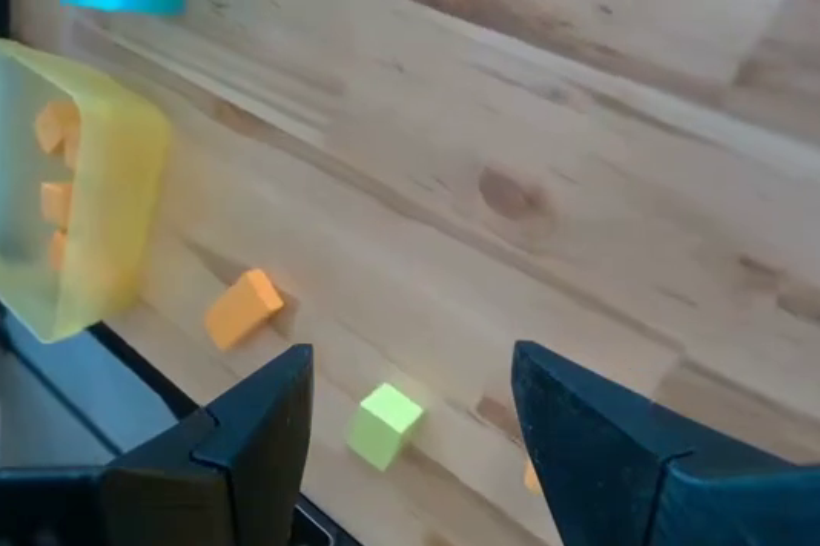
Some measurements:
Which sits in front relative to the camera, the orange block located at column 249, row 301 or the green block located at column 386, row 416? The green block.
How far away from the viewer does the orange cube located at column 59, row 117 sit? 36.6 centimetres.
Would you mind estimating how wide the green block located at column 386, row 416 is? 3.2 centimetres.
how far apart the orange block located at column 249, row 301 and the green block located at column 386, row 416 11.8 centimetres.
